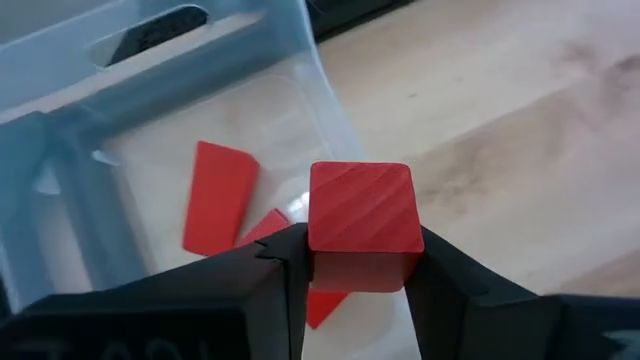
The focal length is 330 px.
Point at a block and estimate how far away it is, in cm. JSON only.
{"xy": [365, 236], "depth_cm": 8.6}
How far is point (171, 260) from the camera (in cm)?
19.5
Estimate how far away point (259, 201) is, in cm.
20.0
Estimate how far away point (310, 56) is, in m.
0.206
